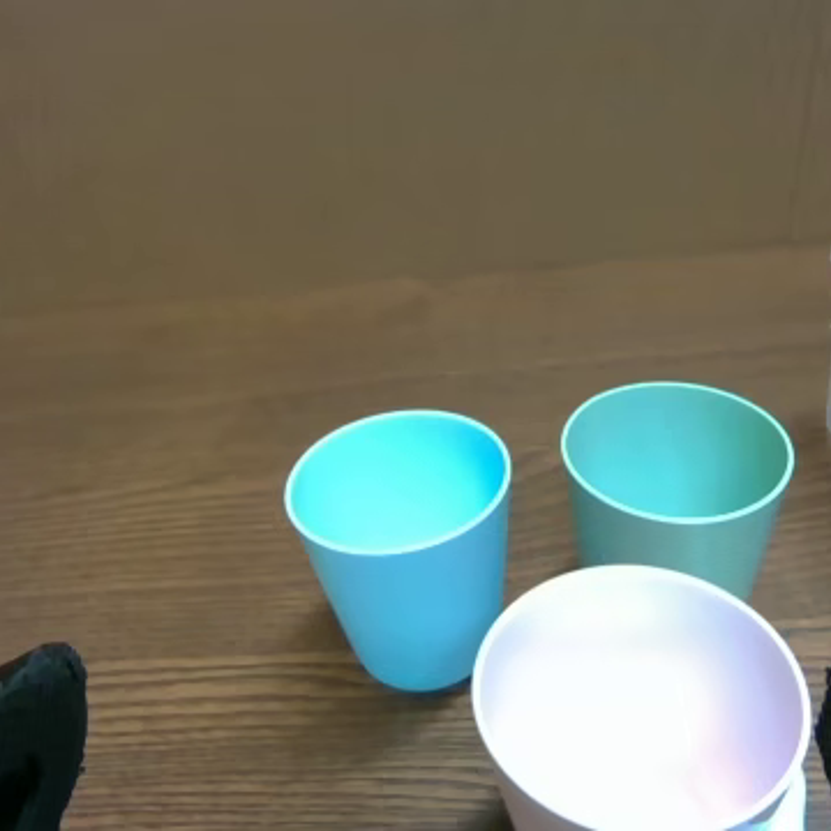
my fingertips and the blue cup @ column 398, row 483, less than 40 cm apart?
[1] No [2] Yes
2
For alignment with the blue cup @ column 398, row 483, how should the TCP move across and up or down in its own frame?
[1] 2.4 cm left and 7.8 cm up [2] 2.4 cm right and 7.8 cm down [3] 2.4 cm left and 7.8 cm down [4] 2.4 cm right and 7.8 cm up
3
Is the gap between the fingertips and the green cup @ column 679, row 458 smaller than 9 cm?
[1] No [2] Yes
1
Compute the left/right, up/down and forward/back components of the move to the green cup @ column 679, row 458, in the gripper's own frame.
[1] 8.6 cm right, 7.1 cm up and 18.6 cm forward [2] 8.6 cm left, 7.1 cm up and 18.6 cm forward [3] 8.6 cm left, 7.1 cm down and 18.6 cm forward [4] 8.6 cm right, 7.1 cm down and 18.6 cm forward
4
